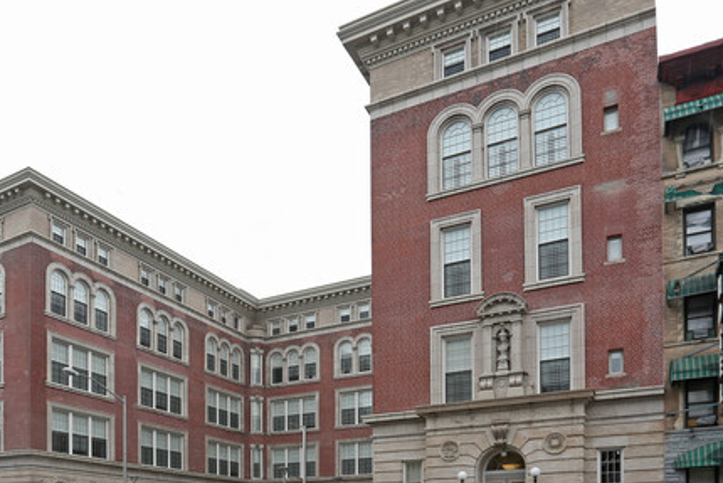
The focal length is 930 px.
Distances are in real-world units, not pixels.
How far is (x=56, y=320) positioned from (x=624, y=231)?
3430cm

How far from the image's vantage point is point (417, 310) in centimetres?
3816

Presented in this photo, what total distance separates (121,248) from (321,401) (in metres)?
22.4

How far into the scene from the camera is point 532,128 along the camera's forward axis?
36576 millimetres

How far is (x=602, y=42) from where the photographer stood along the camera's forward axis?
3522cm

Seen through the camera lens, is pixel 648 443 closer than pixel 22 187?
Yes

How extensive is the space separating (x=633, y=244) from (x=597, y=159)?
11.5 feet

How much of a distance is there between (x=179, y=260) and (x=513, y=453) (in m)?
38.7

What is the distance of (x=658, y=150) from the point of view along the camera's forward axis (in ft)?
111

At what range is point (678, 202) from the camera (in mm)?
33104

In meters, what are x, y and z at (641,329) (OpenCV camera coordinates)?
(9.79, 3.06, 32.99)

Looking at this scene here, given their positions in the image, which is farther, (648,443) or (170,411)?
(170,411)

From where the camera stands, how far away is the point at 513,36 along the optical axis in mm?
37614

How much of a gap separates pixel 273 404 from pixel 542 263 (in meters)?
46.4

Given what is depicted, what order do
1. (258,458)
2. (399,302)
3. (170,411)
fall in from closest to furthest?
(399,302), (170,411), (258,458)

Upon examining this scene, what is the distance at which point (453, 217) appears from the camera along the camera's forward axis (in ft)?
124

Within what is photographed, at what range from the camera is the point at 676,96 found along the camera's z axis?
111ft

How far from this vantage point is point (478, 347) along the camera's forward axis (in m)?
36.1

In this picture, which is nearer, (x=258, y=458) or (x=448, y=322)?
(x=448, y=322)

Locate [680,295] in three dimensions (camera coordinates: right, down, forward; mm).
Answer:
(10850, 1838, 32196)

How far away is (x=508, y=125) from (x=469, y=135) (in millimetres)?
1712

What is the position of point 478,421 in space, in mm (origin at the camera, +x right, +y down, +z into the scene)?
(4372, 6747, 35060)

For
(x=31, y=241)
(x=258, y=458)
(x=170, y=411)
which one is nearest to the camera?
(x=31, y=241)
